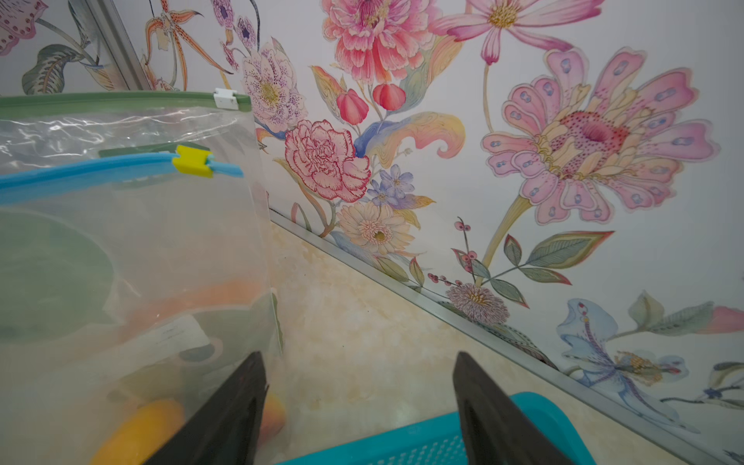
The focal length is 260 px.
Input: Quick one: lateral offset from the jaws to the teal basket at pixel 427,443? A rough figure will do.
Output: right: 2 in
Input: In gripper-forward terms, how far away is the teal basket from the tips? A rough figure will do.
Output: 2 in
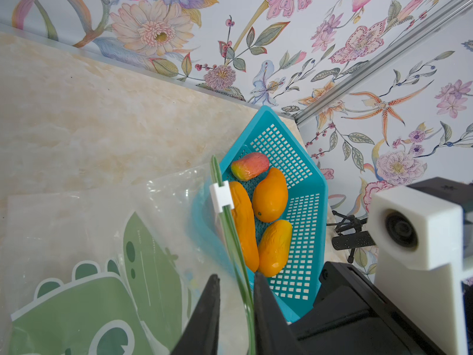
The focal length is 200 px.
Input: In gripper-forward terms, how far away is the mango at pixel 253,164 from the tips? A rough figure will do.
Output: 14 in
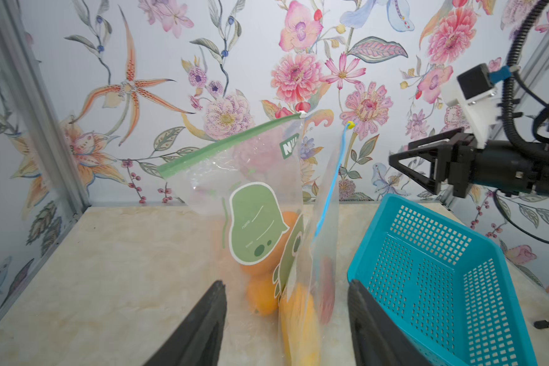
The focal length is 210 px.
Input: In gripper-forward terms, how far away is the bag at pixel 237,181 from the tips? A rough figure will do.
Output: 6 in
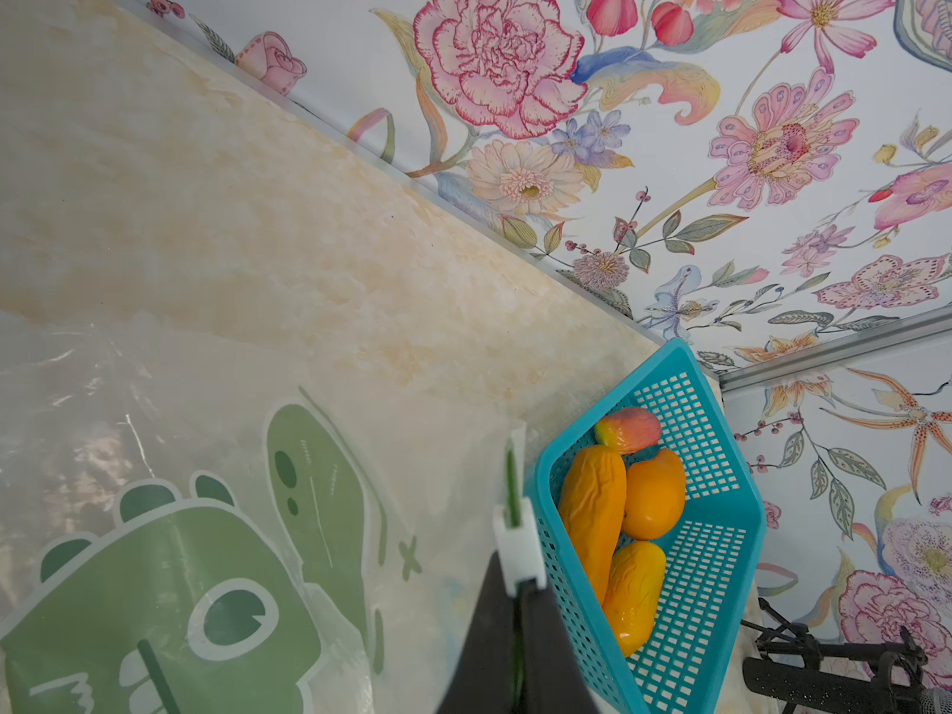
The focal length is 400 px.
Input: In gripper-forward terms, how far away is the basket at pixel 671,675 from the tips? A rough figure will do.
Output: 6 in
